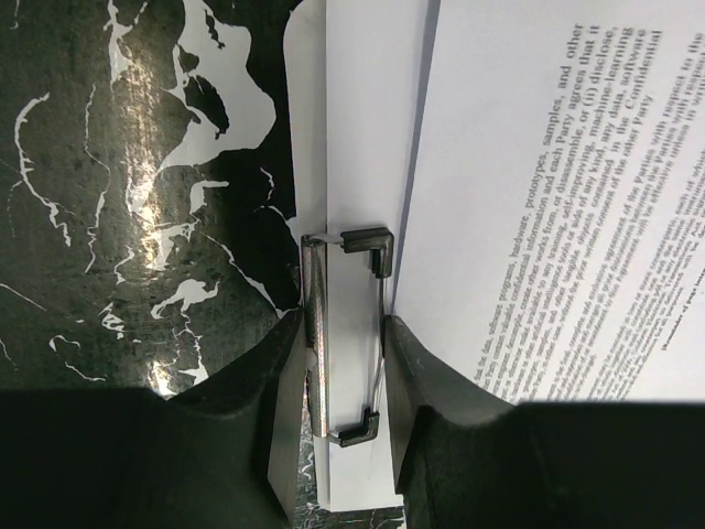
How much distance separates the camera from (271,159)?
4.76 inches

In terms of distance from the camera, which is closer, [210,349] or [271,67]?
[271,67]

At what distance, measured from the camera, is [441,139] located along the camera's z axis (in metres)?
0.116

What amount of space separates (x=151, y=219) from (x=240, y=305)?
0.130 ft

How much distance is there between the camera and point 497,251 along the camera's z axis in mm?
135

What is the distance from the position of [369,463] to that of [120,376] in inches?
4.62

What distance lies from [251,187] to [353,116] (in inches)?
1.40

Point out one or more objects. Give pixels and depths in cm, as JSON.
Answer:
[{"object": "metal clip", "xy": [331, 336], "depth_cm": 15.1}]

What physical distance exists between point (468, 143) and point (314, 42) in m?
0.048

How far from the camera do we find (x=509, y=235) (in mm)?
132

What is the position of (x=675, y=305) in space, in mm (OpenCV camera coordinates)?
(112, 13, 148)

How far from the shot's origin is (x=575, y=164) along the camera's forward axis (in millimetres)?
122

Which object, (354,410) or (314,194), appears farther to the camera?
(354,410)

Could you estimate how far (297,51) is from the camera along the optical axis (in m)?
0.104

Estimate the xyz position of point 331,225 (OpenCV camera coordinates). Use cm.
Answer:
(-0.7, -1.3, 12.9)

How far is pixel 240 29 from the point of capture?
0.338ft

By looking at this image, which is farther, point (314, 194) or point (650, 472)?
point (314, 194)

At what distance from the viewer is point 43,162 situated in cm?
10.7
